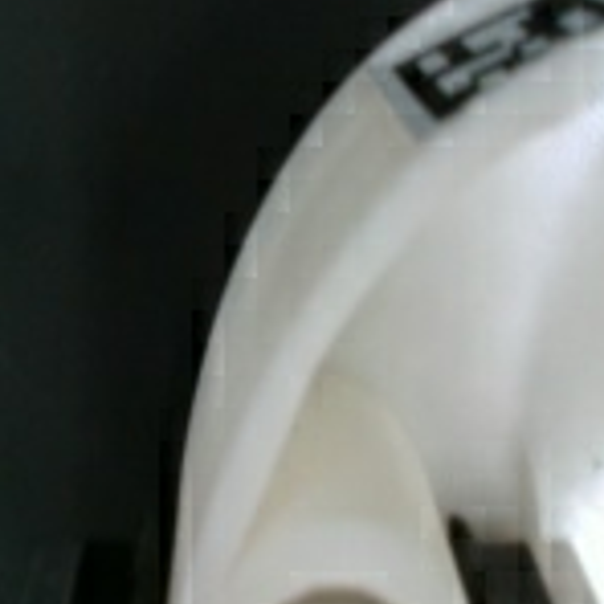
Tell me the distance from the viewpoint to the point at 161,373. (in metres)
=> Approx. 0.088 m
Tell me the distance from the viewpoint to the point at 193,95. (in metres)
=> Approx. 0.081 m
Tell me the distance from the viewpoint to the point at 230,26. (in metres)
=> Approx. 0.080 m
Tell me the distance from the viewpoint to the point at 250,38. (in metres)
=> Approx. 0.081 m
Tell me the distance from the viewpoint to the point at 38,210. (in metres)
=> Approx. 0.082 m
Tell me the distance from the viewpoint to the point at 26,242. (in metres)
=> Approx. 0.083 m
